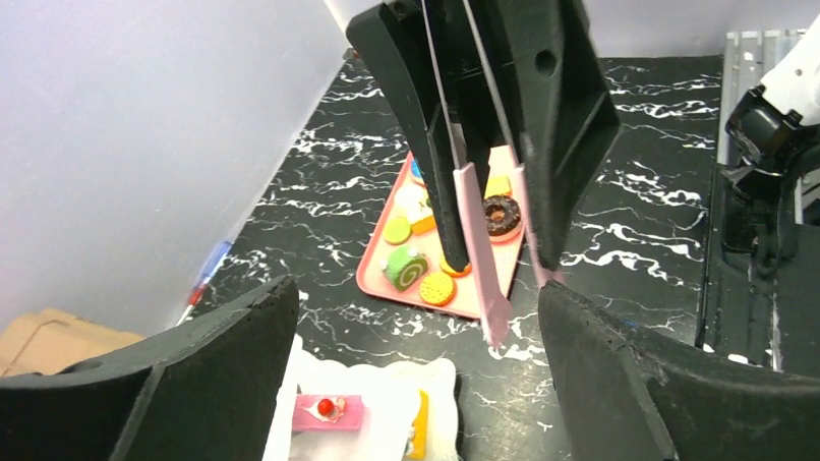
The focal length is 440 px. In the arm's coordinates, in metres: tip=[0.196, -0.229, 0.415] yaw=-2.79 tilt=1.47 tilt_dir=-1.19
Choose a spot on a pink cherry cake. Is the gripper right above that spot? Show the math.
Pink cherry cake: pixel (328, 411)
Spot straight below the gripper: (522, 448)
Error right in the image ≈ -0.141 m
Error up in the image ≈ 0.009 m
Image right, in the arm's axes = (cos(yaw), sin(yaw)) = (cos(-2.79), sin(-2.79)) = (-0.939, -0.344)
Image up, in the arm's axes = (-sin(yaw), cos(yaw)) = (0.344, -0.939)
Move = error right × image right + error up × image up = -0.141 × (-0.939, -0.344) + 0.009 × (0.344, -0.939) = (0.135, 0.040) m
Target = tip + move = (0.196, -0.229) + (0.135, 0.040) = (0.331, -0.189) m
Length of the move = √(0.135² + 0.040²) = 0.141 m
Lined up (within 0.02 m)? 0.141 ≥ 0.02, so no
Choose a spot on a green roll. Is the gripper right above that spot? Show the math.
Green roll: pixel (406, 268)
Spot straight below the gripper: (522, 448)
Error right in the image ≈ -0.124 m
Error up in the image ≈ 0.218 m
Image right, in the arm's axes = (cos(yaw), sin(yaw)) = (cos(-2.79), sin(-2.79)) = (-0.939, -0.344)
Image up, in the arm's axes = (-sin(yaw), cos(yaw)) = (0.344, -0.939)
Move = error right × image right + error up × image up = -0.124 × (-0.939, -0.344) + 0.218 × (0.344, -0.939) = (0.191, -0.162) m
Target = tip + move = (0.196, -0.229) + (0.191, -0.162) = (0.387, -0.391) m
Length of the move = √(0.191² + (-0.162)²) = 0.250 m
Lined up (within 0.02 m)? 0.250 ≥ 0.02, so no
